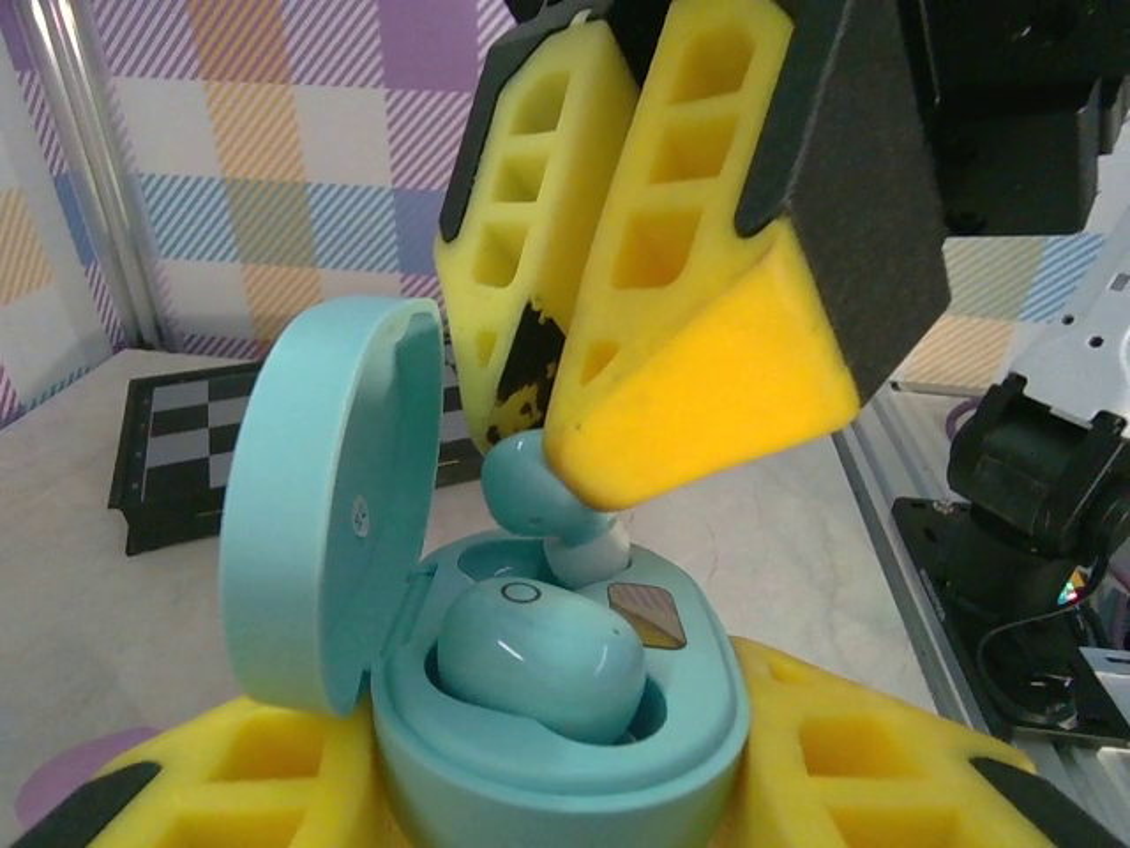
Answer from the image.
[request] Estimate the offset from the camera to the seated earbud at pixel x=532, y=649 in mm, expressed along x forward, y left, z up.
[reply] (63, 2, -20)
